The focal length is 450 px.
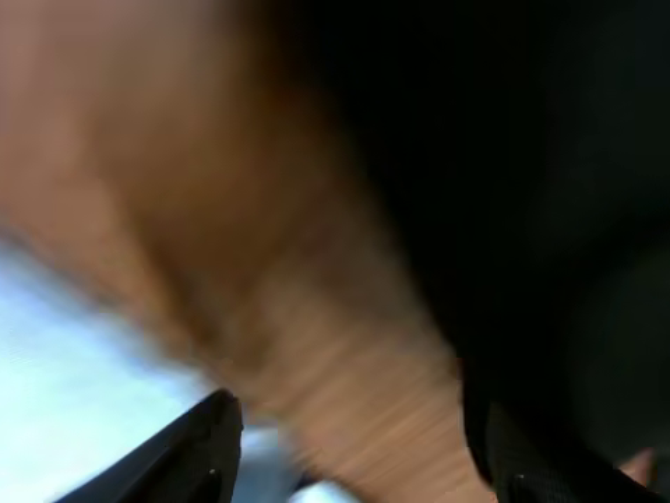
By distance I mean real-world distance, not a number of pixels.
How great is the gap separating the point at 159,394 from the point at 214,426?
0.03 metres

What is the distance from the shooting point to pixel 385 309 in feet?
0.29

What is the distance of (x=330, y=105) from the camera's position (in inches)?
2.56

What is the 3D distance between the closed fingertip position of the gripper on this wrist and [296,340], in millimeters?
21

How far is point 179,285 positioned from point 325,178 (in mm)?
36

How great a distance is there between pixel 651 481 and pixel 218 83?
6.82 inches

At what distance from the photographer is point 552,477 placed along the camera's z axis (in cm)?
6.3

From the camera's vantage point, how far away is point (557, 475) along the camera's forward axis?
0.06 meters

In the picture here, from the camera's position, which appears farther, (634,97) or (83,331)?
(83,331)

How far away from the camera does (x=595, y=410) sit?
4.63 inches

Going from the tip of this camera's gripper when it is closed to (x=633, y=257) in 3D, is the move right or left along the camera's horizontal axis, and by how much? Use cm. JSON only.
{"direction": "right", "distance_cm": 5.7}

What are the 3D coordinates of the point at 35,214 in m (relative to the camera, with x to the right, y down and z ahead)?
(-0.048, -0.006, 0.076)

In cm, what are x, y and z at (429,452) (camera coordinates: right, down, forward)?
(2.7, 5.7, 12.7)

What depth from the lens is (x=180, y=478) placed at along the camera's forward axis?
0.07 metres

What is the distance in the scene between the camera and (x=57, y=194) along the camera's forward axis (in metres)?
0.07

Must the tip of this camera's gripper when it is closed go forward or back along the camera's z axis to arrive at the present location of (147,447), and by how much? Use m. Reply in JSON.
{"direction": "back", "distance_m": 0.025}

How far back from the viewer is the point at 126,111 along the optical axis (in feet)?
0.21

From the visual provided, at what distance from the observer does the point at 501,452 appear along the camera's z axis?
84mm

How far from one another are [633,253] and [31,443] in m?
0.15

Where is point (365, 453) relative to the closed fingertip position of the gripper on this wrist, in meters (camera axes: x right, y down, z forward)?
(0.003, 0.022, 0.032)

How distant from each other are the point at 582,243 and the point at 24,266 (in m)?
0.11

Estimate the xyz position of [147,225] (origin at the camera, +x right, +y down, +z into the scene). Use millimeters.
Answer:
(-31, -4, 77)

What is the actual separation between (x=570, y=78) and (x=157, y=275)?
0.259 feet

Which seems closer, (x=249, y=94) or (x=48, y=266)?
(x=249, y=94)

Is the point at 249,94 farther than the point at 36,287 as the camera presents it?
No
